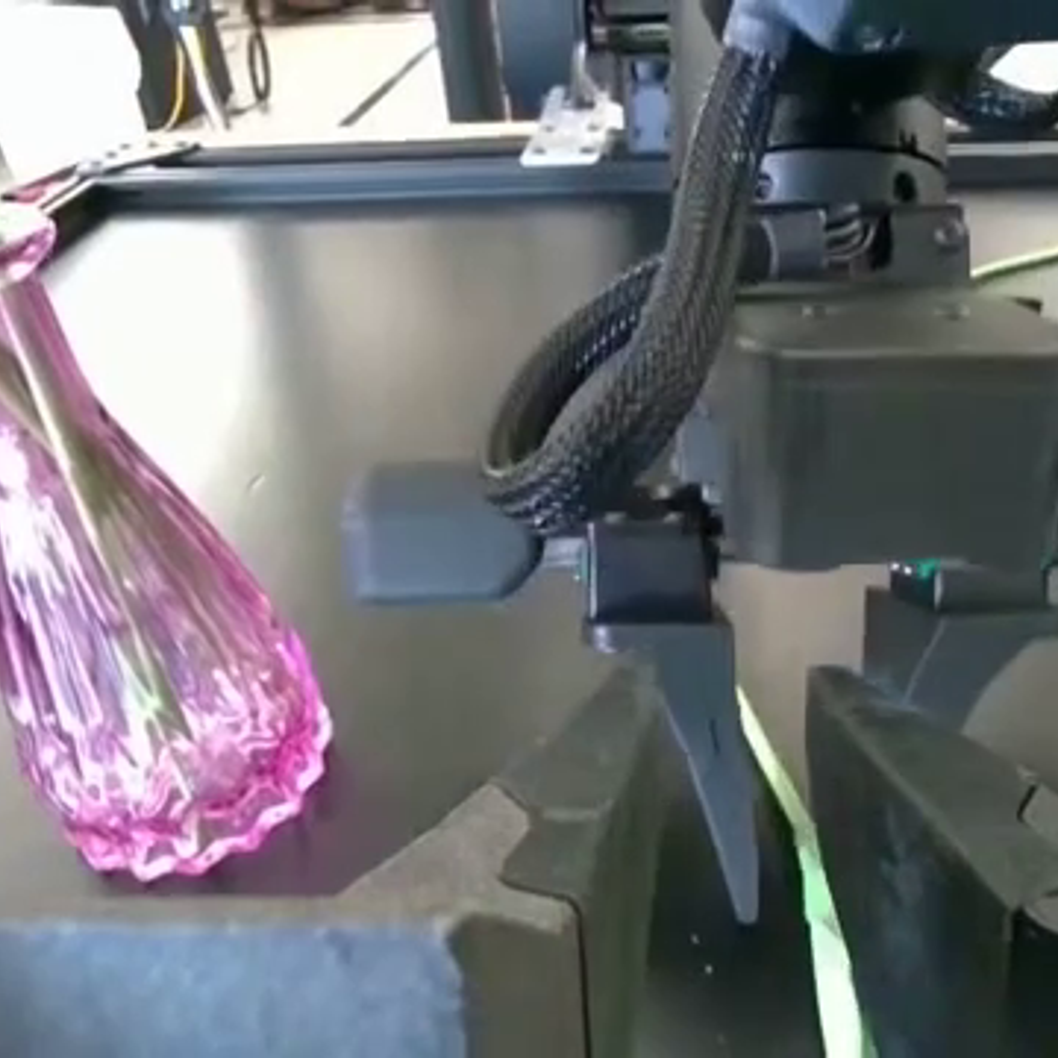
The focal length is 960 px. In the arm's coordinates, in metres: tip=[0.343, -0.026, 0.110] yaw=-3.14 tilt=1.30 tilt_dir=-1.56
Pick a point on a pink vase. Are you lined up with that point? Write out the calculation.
Pink vase: at (113, 589)
Spot straight below the gripper: below the picture
Error right in the picture ≈ -0.127 m
Error up in the picture ≈ 0.082 m
Picture right, in the arm's axes = (cos(yaw), sin(yaw)) = (cos(-3.14), sin(-3.14)) = (-1.000, -0.002)
Picture up, in the arm's axes = (-sin(yaw), cos(yaw)) = (0.002, -1.000)
Move = error right × picture right + error up × picture up = -0.127 × (-1.000, -0.002) + 0.082 × (0.002, -1.000) = (0.127, -0.082) m
Goal = tip + move = (0.343, -0.026) + (0.127, -0.082) = (0.470, -0.108) m
Length of the move = √(0.127² + (-0.082)²) = 0.151 m
Lined up (within 0.02 m)? 0.151 ≥ 0.02, so no
